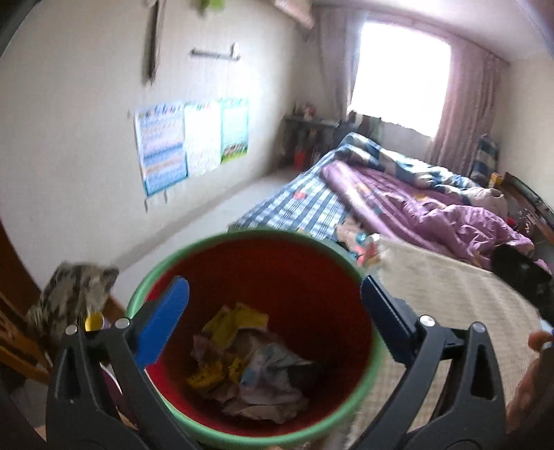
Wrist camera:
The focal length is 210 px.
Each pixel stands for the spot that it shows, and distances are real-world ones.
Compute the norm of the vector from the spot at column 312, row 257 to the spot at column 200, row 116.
1.55 meters
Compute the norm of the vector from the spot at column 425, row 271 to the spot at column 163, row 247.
1.60 meters
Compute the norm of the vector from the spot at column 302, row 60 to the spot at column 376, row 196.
2.39 meters
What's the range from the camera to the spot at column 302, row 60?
2.38 meters
